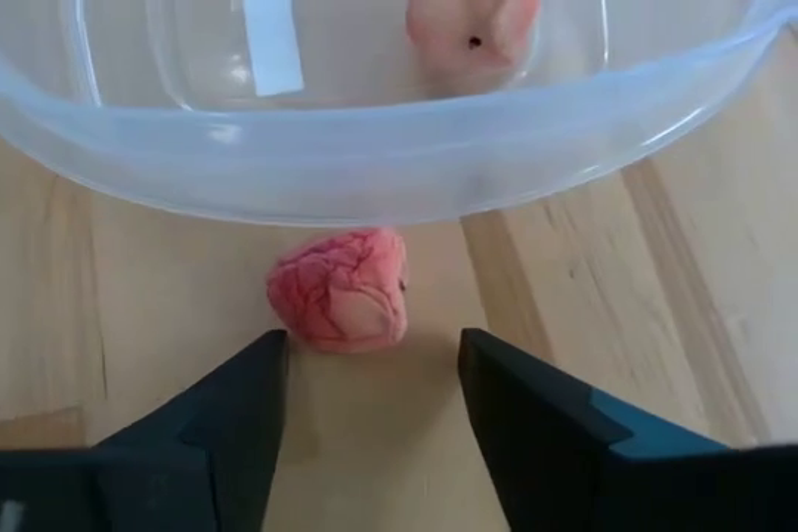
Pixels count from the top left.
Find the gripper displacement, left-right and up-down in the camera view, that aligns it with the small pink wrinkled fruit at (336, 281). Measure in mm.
Left: 11 millimeters / up: 17 millimeters
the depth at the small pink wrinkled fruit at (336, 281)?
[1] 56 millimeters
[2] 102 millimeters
2
